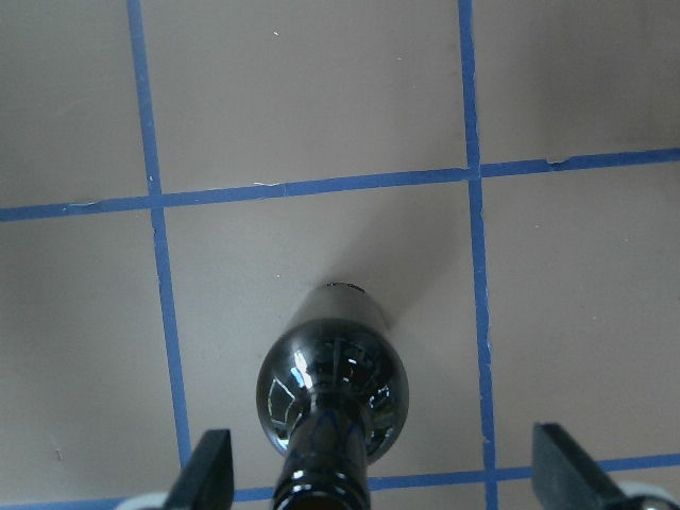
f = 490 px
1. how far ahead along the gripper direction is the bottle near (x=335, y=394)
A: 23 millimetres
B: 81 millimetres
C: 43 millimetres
C
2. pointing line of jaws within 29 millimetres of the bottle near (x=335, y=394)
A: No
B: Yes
B
